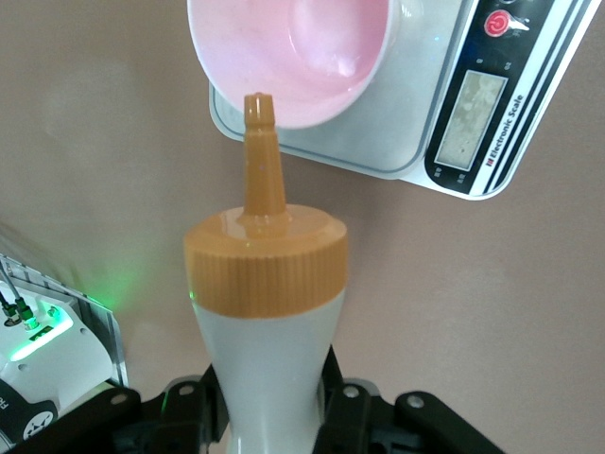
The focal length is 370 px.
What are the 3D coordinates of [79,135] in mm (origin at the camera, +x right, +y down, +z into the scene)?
(-226, -93, 364)

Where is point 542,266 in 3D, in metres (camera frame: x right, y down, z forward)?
(0.165, 0.026, 0.252)

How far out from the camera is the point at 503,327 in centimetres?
28.6

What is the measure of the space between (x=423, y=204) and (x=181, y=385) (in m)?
0.204

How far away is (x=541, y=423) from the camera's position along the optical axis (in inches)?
12.38

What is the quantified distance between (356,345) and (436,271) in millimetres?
118

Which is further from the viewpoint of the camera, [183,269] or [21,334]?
[21,334]

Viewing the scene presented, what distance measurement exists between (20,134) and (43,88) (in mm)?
81

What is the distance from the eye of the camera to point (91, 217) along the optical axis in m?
0.419

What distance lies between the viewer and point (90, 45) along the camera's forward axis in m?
0.309

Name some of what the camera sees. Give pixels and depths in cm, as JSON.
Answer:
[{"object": "small kitchen scale", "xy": [473, 105], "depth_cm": 20.6}, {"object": "pink cup", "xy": [312, 56], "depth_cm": 19.9}, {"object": "orange cap", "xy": [265, 261], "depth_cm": 9.0}, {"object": "sauce bottle", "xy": [267, 364], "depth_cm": 10.3}]

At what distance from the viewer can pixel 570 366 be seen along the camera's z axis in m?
0.279

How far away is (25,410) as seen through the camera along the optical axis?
1.486 feet

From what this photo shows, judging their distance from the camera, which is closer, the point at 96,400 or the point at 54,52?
the point at 96,400

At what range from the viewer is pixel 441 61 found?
0.189 metres

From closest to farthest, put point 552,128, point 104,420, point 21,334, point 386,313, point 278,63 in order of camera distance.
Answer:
point 104,420
point 278,63
point 552,128
point 386,313
point 21,334

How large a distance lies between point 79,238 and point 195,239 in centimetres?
42.9

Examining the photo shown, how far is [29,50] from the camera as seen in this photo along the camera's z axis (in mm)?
337
